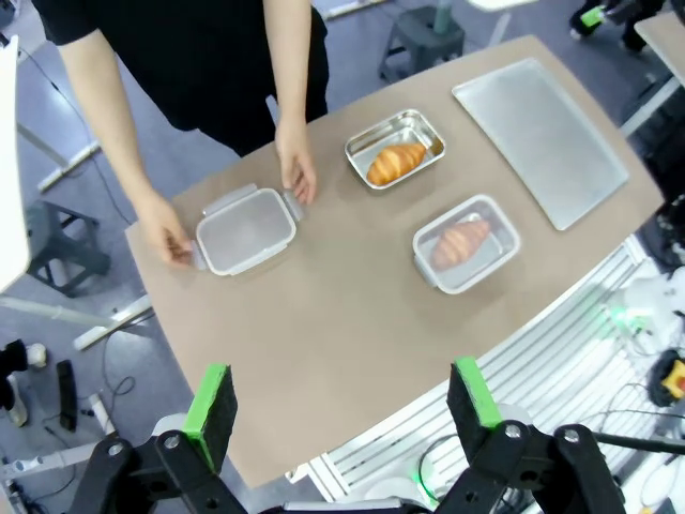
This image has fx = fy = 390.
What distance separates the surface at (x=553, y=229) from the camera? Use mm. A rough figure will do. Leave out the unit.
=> 747
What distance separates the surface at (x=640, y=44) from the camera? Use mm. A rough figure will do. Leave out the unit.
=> 1926
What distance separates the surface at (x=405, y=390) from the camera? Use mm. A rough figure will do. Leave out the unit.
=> 676
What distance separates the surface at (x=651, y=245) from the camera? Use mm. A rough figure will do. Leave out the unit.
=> 1677
